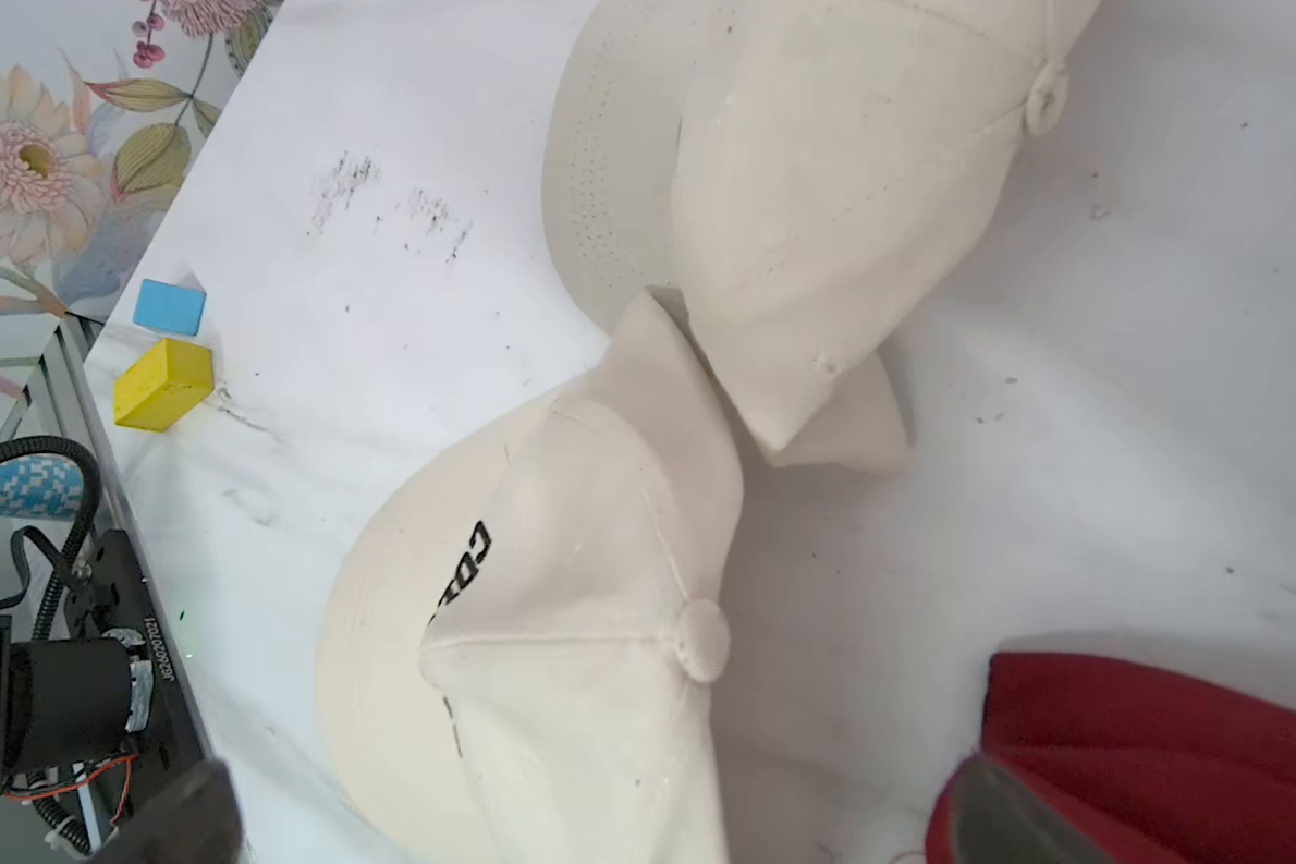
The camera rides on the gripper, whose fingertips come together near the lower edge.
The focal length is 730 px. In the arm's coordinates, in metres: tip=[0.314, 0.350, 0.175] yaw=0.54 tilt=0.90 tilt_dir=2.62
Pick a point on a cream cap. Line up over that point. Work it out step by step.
Cream cap: at (567, 672)
Spot straight below the gripper: (862, 708)
Error right in the picture ≈ -0.036 m
Error up in the picture ≈ 0.012 m
Picture right, in the arm's axes = (cos(yaw), sin(yaw)) = (cos(0.54), sin(0.54)) = (0.858, 0.514)
Picture up, in the arm's axes = (-sin(yaw), cos(yaw)) = (-0.514, 0.858)
Move = error right · picture right + error up · picture up = -0.036 · (0.858, 0.514) + 0.012 · (-0.514, 0.858) = (-0.037, -0.008) m
Goal = tip + move = (0.314, 0.350) + (-0.037, -0.008) = (0.277, 0.342) m
Distance to move = √((-0.037)² + (-0.008)²) = 0.038 m
Already lined up (within 0.02 m)? 0.038 ≥ 0.02, so no
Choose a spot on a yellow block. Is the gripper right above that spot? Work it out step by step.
Yellow block: at (162, 380)
Spot straight below the gripper: (862, 708)
Error right in the picture ≈ -0.384 m
Error up in the picture ≈ 0.151 m
Picture right, in the arm's axes = (cos(yaw), sin(yaw)) = (cos(0.54), sin(0.54)) = (0.858, 0.514)
Picture up, in the arm's axes = (-sin(yaw), cos(yaw)) = (-0.514, 0.858)
Move = error right · picture right + error up · picture up = -0.384 · (0.858, 0.514) + 0.151 · (-0.514, 0.858) = (-0.407, -0.068) m
Goal = tip + move = (0.314, 0.350) + (-0.407, -0.068) = (-0.093, 0.282) m
Distance to move = √((-0.407)² + (-0.068)²) = 0.413 m
Lined up (within 0.02 m)? 0.413 ≥ 0.02, so no
